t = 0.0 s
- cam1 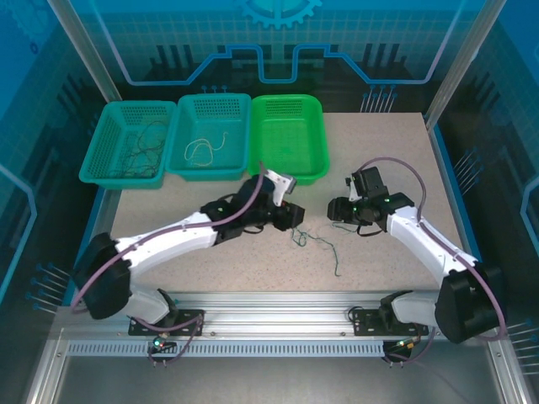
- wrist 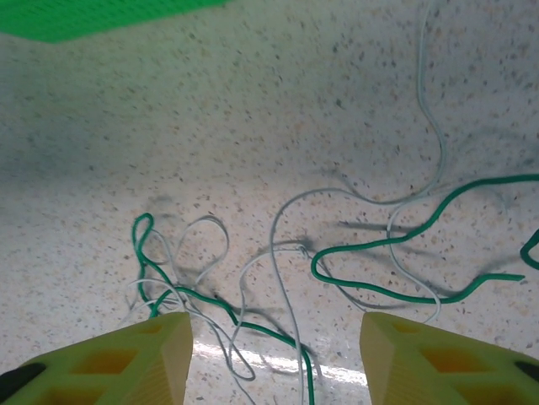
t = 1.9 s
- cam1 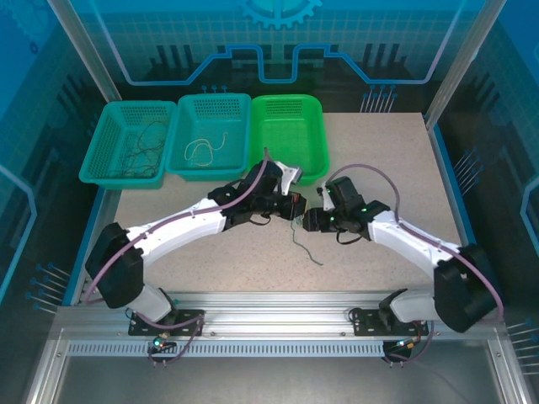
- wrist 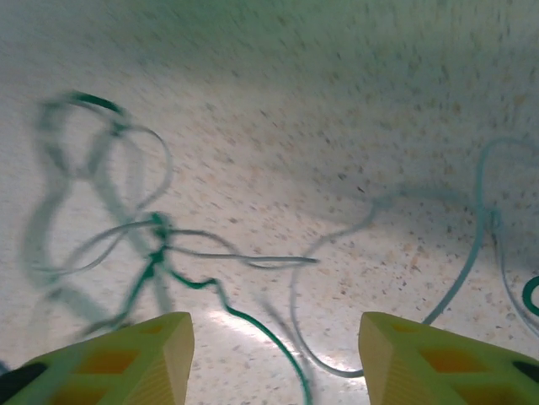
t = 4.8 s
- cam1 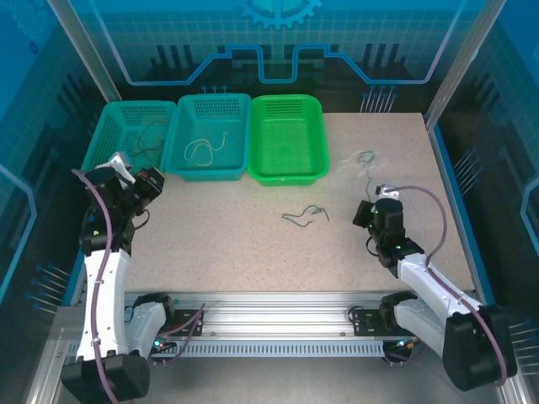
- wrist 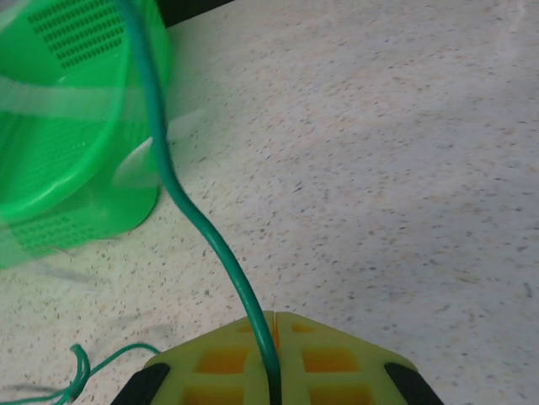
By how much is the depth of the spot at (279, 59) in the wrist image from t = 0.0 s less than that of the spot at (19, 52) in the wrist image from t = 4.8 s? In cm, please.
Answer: 23.4 cm.
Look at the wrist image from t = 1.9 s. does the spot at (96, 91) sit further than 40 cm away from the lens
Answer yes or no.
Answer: No.
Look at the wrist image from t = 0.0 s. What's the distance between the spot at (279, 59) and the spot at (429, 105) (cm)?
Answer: 9.1 cm.
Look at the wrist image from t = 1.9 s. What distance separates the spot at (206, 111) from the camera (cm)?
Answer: 21.2 cm.
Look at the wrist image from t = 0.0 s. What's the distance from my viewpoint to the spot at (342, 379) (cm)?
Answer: 18.9 cm.
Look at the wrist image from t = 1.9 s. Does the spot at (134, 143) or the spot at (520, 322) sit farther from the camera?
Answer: The spot at (134, 143).
